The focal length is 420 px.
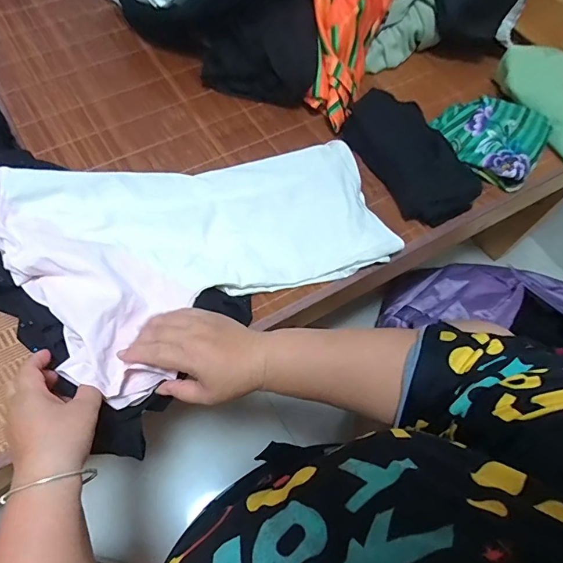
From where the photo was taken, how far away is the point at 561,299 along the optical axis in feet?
2.649

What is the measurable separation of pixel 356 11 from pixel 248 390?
592mm

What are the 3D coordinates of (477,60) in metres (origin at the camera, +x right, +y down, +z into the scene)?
(0.326, -0.368, 0.782)

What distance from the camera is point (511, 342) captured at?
357mm

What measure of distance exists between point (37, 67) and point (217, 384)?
0.642 m

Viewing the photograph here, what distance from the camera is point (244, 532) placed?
0.249 metres

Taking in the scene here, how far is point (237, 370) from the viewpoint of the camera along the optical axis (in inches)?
15.12

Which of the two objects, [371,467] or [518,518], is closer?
[518,518]

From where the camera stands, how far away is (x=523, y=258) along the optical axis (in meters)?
1.182

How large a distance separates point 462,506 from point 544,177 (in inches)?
26.48

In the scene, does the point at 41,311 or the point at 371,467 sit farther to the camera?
the point at 41,311

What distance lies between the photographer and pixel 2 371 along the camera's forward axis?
436mm

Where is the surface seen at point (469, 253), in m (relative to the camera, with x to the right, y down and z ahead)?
(0.487, -0.066, 1.162)

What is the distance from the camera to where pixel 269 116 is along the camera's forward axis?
67.7 centimetres

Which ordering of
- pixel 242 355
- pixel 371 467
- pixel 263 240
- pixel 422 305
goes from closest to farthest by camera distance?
pixel 371 467 < pixel 242 355 < pixel 263 240 < pixel 422 305

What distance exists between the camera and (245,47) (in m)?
0.656

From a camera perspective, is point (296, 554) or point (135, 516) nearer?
point (296, 554)

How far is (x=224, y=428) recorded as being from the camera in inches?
32.27

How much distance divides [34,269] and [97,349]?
0.374 ft

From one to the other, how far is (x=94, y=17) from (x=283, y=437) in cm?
84.4

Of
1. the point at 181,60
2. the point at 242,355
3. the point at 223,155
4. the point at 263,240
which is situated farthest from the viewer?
the point at 181,60

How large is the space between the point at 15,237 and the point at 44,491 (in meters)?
0.268

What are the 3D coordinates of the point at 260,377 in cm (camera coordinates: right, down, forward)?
(-2.1, 9.2, 38.8)
